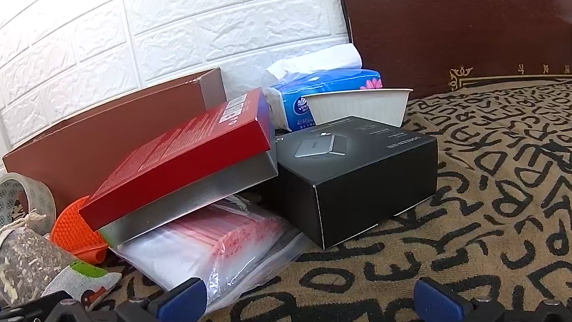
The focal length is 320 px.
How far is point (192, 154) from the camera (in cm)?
16.2
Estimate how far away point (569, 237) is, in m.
0.151
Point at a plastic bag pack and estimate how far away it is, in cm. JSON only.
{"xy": [214, 247], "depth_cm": 16.7}
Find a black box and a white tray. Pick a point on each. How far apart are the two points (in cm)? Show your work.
Black box: pixel (358, 179), depth ≈ 17.7 cm
White tray: pixel (358, 105), depth ≈ 30.0 cm
Difference across the image ≈ 8.5 cm
Depth difference = 30.0 - 17.7 = 12.3 cm
Total distance = sqrt(difference across the image^2 + depth difference^2) = sqrt(8.5^2 + 12.3^2) = 15.0 cm
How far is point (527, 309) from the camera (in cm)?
12.2
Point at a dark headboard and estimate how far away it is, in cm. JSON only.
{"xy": [472, 26], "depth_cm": 41.3}
